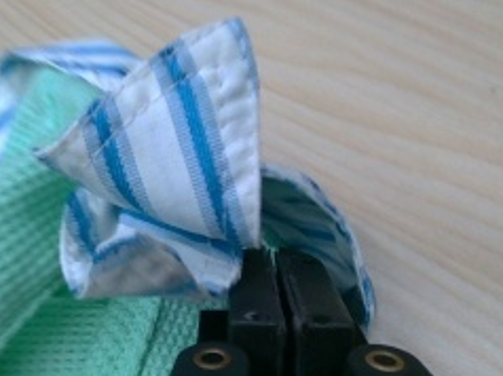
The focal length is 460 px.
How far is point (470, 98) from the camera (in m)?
0.152
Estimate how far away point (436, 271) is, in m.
0.126
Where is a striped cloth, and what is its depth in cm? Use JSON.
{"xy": [178, 201], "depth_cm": 8.0}
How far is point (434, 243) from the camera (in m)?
0.130
